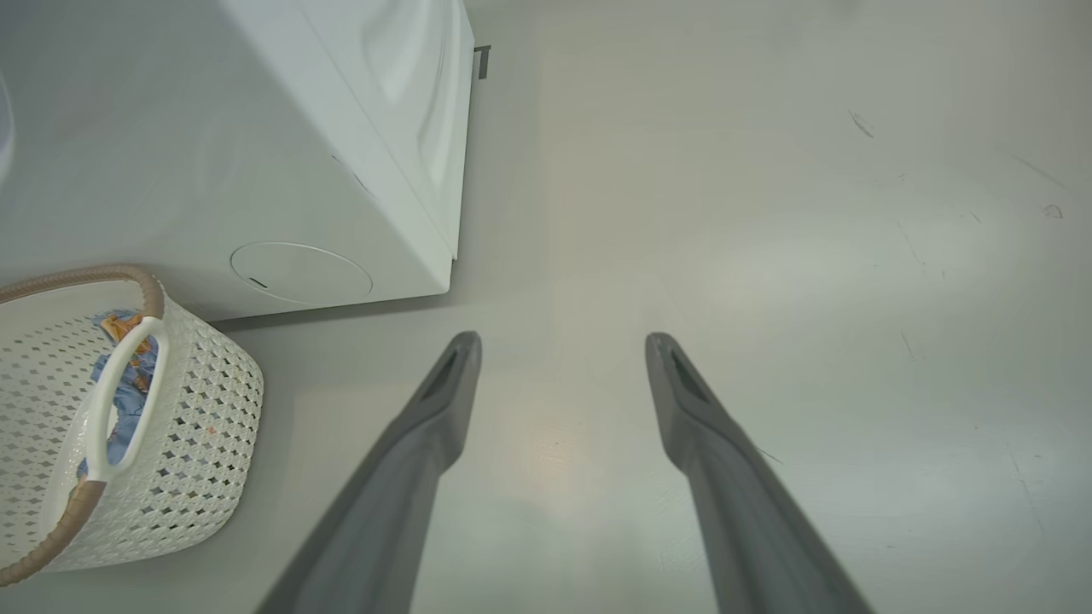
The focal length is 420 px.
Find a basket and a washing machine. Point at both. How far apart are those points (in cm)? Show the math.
Basket: at (188, 426), depth: about 32.0 cm
Washing machine: at (255, 128), depth: about 23.3 cm
Difference across the image: about 21.5 cm
Depth difference = 32.0 - 23.3 = 8.7 cm
Distance = sqrt(difference across the image^2 + depth difference^2) = sqrt(21.5^2 + 8.7^2) = 23.2 cm
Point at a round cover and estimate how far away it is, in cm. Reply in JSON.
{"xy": [299, 272], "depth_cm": 36.3}
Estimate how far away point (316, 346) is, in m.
0.443
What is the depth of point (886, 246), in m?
0.388
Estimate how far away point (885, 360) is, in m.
0.341
